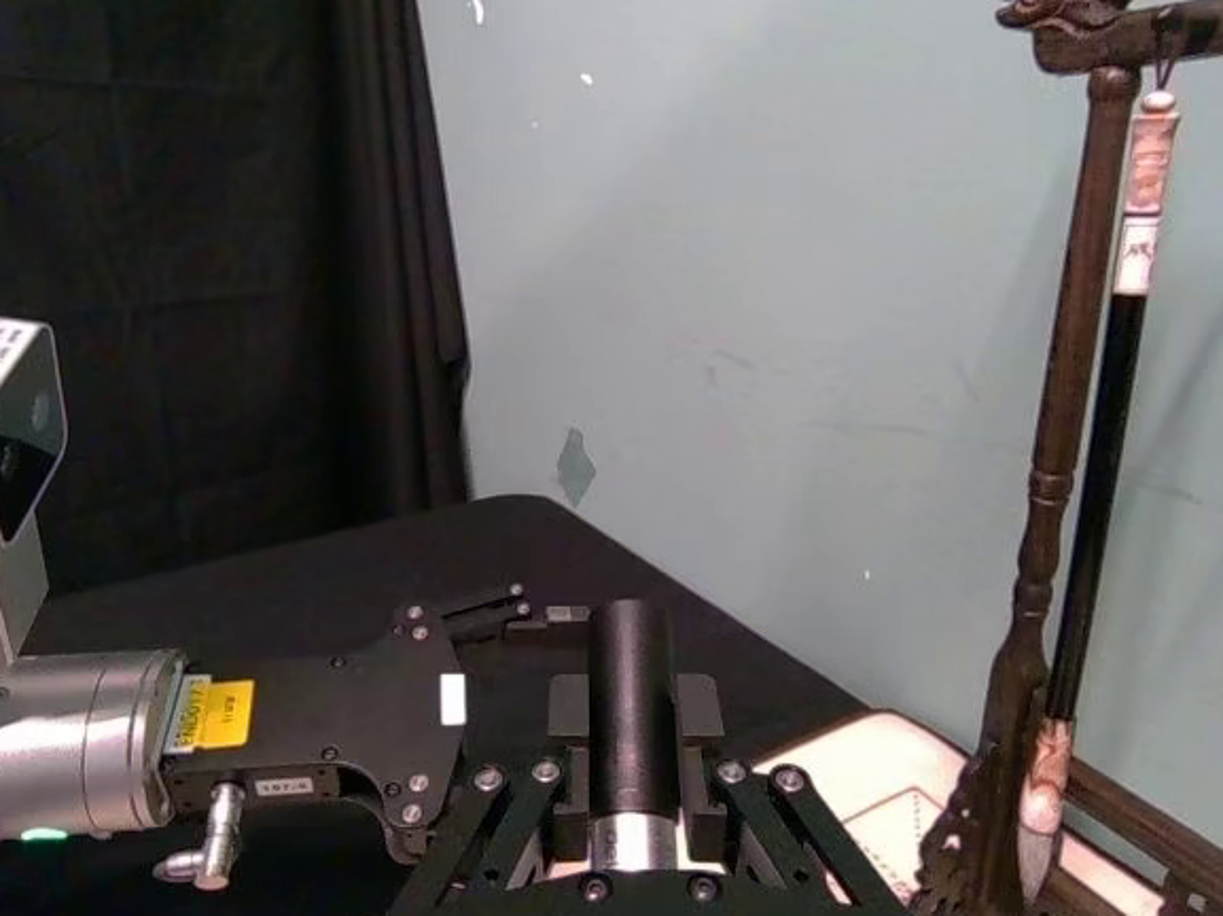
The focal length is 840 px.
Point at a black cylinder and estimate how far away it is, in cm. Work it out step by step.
Position in the image: (630, 692)
Edge pixels: (590, 736), (677, 736)
Span in pixels = 677 - 590 = 87 px
Actual span ~ 1.6 cm
Distance from the camera = focal length * actual span / span in pixels = 840 * 1.6 / 87 = 15.4 cm
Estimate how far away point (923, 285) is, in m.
0.41
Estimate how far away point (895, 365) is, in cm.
43.6
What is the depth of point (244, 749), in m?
0.26
